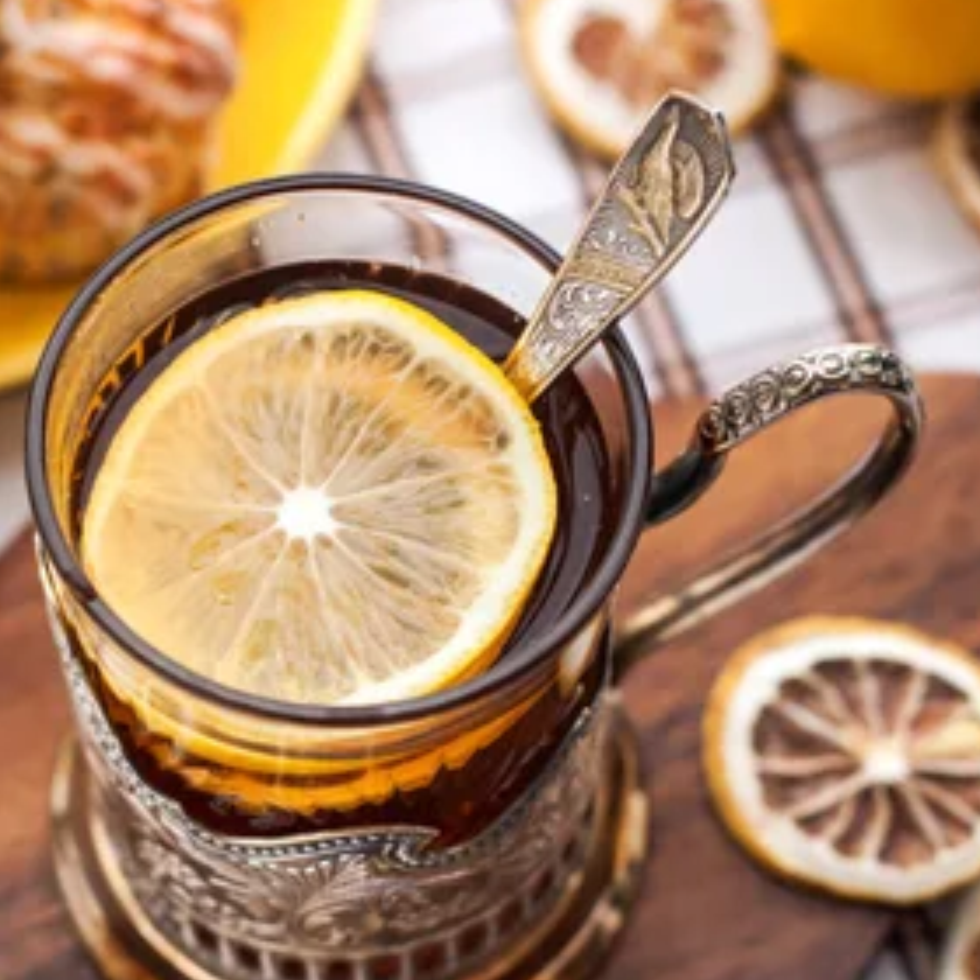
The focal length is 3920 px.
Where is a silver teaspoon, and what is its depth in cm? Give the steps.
Pixel: (628, 236)
Opposite edges: (519, 390), (715, 113)
Apparent span = sqrt((715 - 519)^2 + (390 - 113)^2) = 339 px
Real span: about 4.0 cm
Depth = focal length * real span / apparent span = 3920 * 4.0 / 339 = 46.3 cm
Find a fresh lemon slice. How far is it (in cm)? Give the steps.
Pixel: (323, 505)
Opposite edges: (85, 530), (551, 481)
Apparent span = sqrt((551 - 85)^2 + (530 - 481)^2) = 469 px
Real span: about 5.7 cm
Depth = focal length * real span / apparent span = 3920 * 5.7 / 469 = 47.6 cm
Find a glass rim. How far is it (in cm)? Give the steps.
Pixel: (334, 712)
Opposite edges: (33, 383), (628, 558)
Apparent span = sqrt((628 - 33)^2 + (558 - 383)^2) = 620 px
Real span: about 7.2 cm
Depth = focal length * real span / apparent span = 3920 * 7.2 / 620 = 45.5 cm
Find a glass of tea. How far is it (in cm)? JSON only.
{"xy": [316, 603], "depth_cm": 47.5}
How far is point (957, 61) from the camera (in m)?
0.605
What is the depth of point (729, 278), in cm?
62.4
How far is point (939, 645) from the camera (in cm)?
56.7
